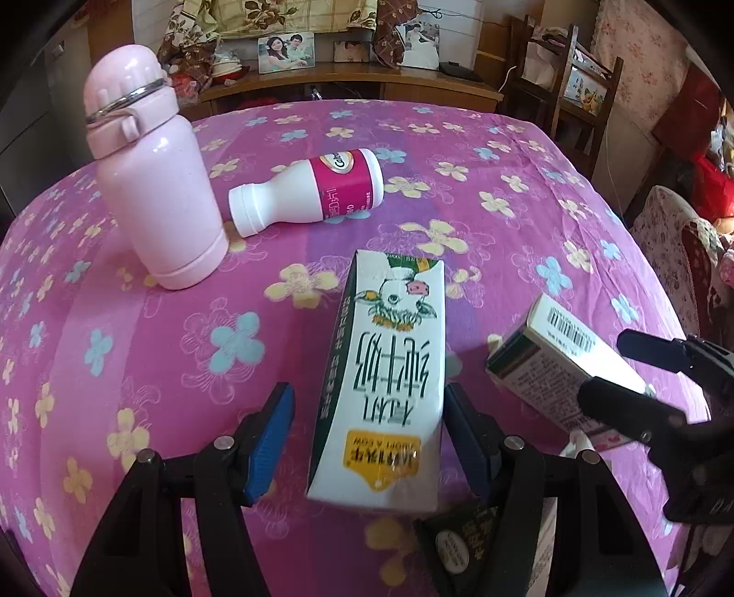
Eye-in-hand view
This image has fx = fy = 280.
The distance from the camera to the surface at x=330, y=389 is 4.2 inches.
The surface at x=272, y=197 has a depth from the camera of 6.8 inches.
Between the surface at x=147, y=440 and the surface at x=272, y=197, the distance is 6.8 inches.
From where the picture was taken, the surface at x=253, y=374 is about 5.6 inches away.
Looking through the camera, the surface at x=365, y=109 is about 14.6 inches away.
